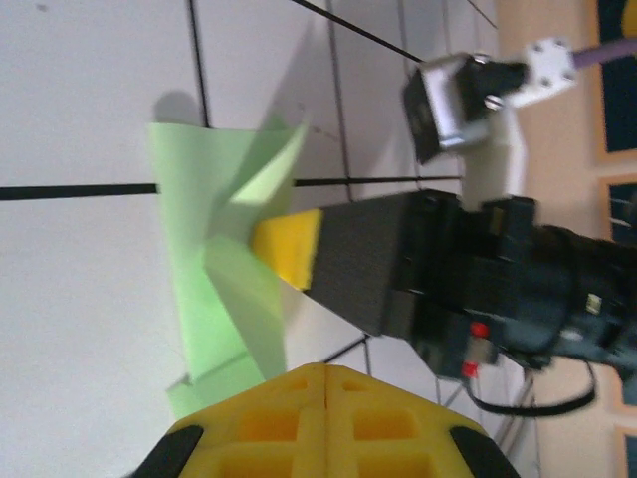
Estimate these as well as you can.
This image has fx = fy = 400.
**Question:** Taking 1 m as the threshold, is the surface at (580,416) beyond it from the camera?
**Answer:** No

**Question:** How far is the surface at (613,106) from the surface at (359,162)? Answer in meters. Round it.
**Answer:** Straight line: 0.46 m.

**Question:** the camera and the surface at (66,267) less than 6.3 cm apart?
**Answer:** No

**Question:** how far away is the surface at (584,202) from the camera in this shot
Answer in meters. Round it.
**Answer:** Maybe 0.54 m.

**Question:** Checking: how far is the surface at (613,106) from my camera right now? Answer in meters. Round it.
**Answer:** 0.51 m or so.

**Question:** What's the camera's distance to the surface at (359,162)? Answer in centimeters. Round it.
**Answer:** Close to 26 cm.

